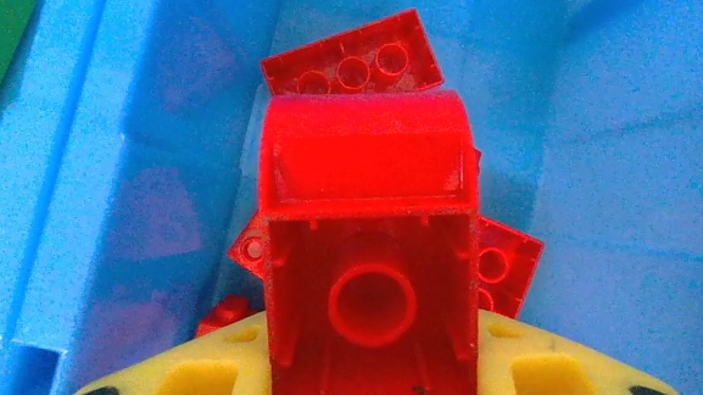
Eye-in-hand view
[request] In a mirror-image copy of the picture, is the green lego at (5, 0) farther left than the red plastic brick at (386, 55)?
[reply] No
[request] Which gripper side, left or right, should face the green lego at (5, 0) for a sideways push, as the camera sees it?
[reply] Left
